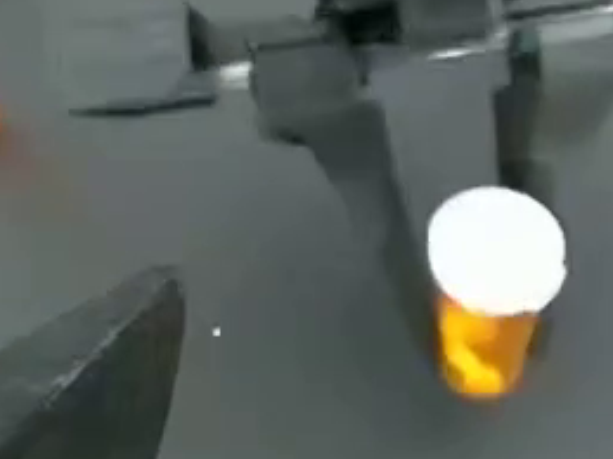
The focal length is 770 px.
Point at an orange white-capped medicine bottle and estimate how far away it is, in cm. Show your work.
Location: (493, 230)
Opposite edges: (439, 293), (555, 293)
Size in the image = 555 - 439 = 116 px
Physical size ≈ 2.3 cm
Depth = focal length × physical size / size in the image = 770 × 2.3 / 116 = 15.3 cm
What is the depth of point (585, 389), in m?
0.24
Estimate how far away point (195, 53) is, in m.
0.17
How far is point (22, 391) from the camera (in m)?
0.07
